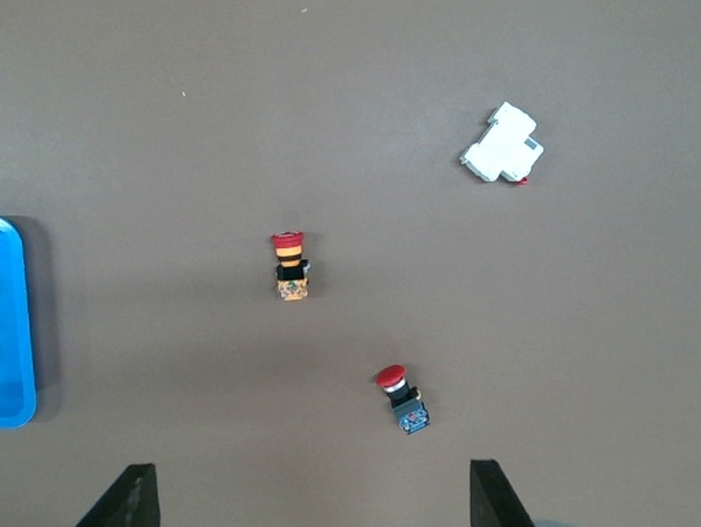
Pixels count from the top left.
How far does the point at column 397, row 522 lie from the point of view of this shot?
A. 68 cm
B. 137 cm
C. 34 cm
A
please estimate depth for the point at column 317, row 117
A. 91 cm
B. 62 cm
B
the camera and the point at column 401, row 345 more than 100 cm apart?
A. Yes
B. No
B
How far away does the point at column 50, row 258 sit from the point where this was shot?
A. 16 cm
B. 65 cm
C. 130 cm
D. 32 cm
B
